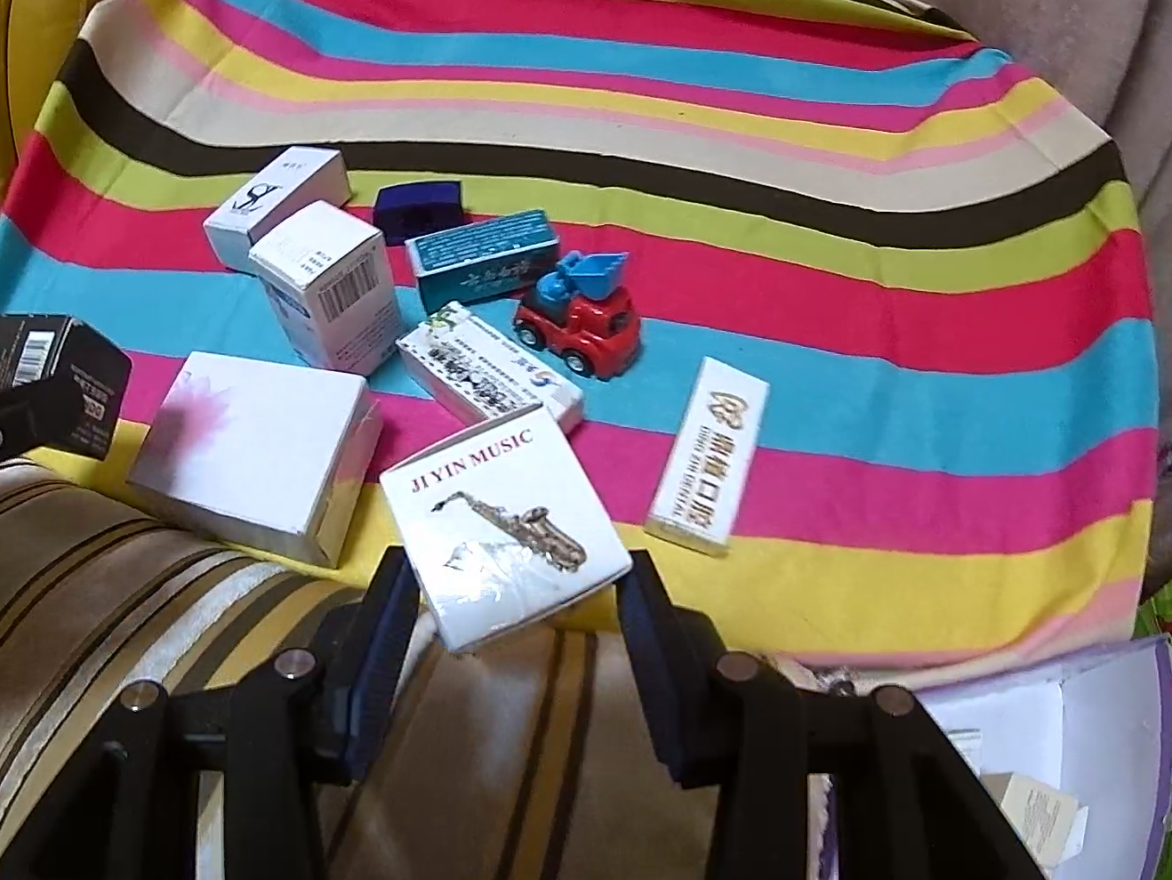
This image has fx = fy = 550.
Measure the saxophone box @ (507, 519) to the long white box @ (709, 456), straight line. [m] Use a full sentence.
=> Going straight from the saxophone box @ (507, 519) to the long white box @ (709, 456) covers 0.118 m.
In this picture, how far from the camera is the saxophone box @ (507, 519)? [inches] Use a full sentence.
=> From the viewpoint of this photo, the saxophone box @ (507, 519) is 4.1 in away.
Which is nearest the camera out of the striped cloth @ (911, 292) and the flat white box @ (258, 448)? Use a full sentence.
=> Weighing the striped cloth @ (911, 292) against the flat white box @ (258, 448) for camera distance, the nearer is the flat white box.
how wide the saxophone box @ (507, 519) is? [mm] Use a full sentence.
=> To grasp the saxophone box @ (507, 519), the gripper must open about 38 mm.
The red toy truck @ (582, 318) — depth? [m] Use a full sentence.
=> The camera is separated from the red toy truck @ (582, 318) by 0.220 m.
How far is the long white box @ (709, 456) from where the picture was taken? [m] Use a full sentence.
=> The long white box @ (709, 456) is at a depth of 0.197 m.
